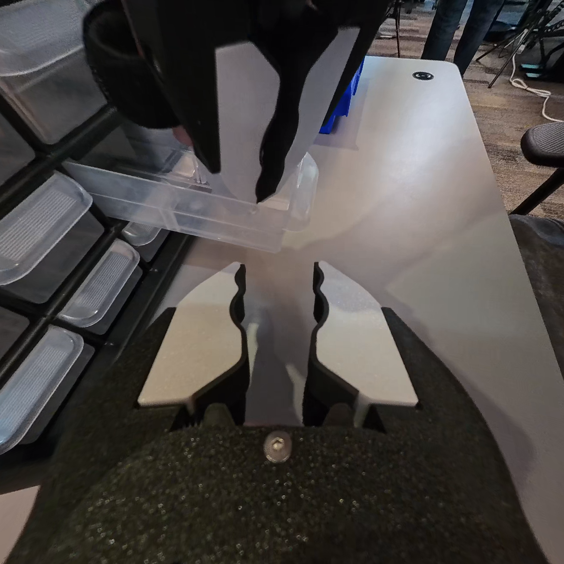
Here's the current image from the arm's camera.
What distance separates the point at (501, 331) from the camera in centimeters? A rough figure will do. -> It's about 18 cm away.
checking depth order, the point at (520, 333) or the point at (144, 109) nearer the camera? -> The point at (144, 109), it seems.
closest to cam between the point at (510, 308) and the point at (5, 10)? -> Going with the point at (5, 10).
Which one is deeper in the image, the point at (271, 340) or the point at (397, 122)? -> That would be the point at (397, 122).
